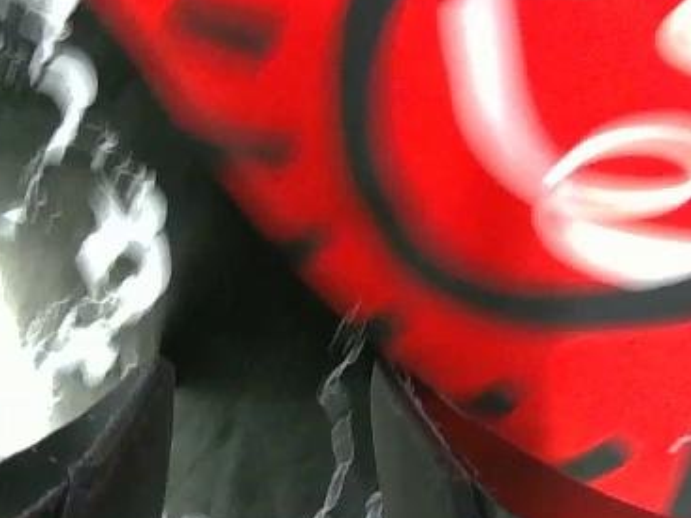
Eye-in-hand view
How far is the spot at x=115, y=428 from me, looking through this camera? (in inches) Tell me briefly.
The estimated depth of the spot at x=115, y=428 from the camera is 4.0 inches.
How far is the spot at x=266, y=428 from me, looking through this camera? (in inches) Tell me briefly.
The estimated depth of the spot at x=266, y=428 from the camera is 6.2 inches.
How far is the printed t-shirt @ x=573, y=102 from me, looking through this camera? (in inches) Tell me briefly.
The estimated depth of the printed t-shirt @ x=573, y=102 from the camera is 4.3 inches.
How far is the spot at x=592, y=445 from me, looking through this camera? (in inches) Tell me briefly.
The estimated depth of the spot at x=592, y=445 from the camera is 4.9 inches.
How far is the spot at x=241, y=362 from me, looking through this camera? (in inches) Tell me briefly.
The estimated depth of the spot at x=241, y=362 from the camera is 6.0 inches.
